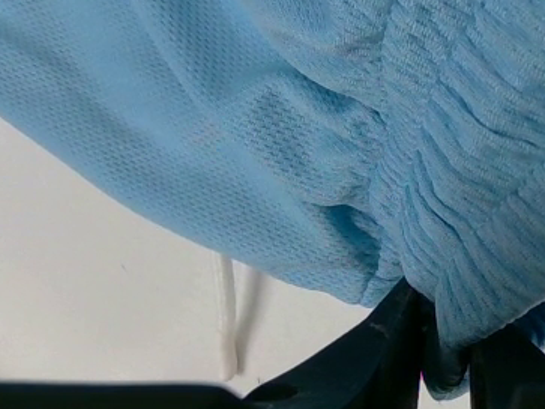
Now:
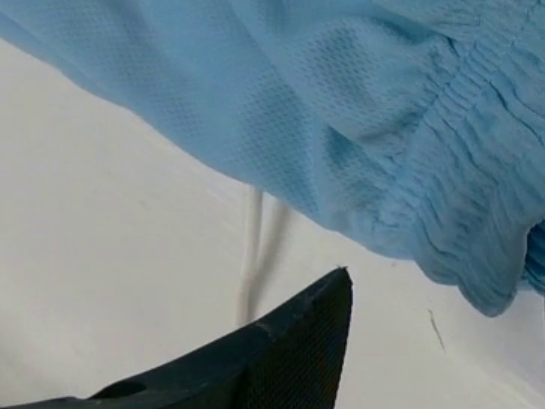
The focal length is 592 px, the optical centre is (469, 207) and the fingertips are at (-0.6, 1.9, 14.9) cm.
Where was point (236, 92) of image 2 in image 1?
[181, 153]
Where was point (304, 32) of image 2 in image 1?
[235, 88]
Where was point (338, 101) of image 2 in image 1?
[284, 168]
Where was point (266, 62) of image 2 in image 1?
[206, 120]
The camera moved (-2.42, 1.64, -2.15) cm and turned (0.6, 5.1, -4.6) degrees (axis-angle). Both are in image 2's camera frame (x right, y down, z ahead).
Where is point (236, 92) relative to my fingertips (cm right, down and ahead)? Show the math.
Match in image 1: (181, 153)
Lens distortion: small
With the camera's turn undone = (181, 153) rotated by (-0.6, -5.1, 4.6) degrees = (119, 131)
Disparity in x = 119 - 236 = -117 px
Pixels from centre = 119 - 469 = -350 px
Depth = (focal length * move right - pixels from centre * move ahead) / disparity = (592 * (-2.42) - (-350) * (-2.15)) / (-117) = (-1432.64 - 752.5) / (-117) = -2185.14 / (-117) = 18.7 cm
Right of the camera = (x - centre x) * depth / focal length = (236 - 469) * 18.7 / 592 = -7.4 cm
Down from the camera = (y - centre y) * depth / focal length = (92 - 207) * 18.7 / 592 = -3.6 cm
From the fingertips = (right, down, depth) - fingertips = (-7.4, -3.6, 18.7) - (-0.6, 1.9, 14.9) = (-6.8, -5.5, 3.8) cm
Would the fingertips close on that exact spot? no
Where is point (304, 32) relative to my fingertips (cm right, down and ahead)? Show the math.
Match in image 1: (235, 88)
Lens distortion: small
With the camera's turn undone = (235, 88) rotated by (-0.6, -5.1, 4.6) degrees = (183, 69)
Disparity in x = 183 - 304 = -121 px
Pixels from centre = 183 - 469 = -286 px
Depth = (focal length * move right - pixels from centre * move ahead) / disparity = (592 * (-2.42) - (-286) * (-2.15)) / (-121) = (-1432.64 - 614.9) / (-121) = -2047.54 / (-121) = 16.9 cm
Right of the camera = (x - centre x) * depth / focal length = (304 - 469) * 16.9 / 592 = -4.7 cm
Down from the camera = (y - centre y) * depth / focal length = (32 - 207) * 16.9 / 592 = -5.0 cm
From the fingertips = (right, down, depth) - fingertips = (-4.7, -5.0, 16.9) - (-0.6, 1.9, 14.9) = (-4.1, -6.9, 2.0) cm
Would the fingertips close on that exact spot? no
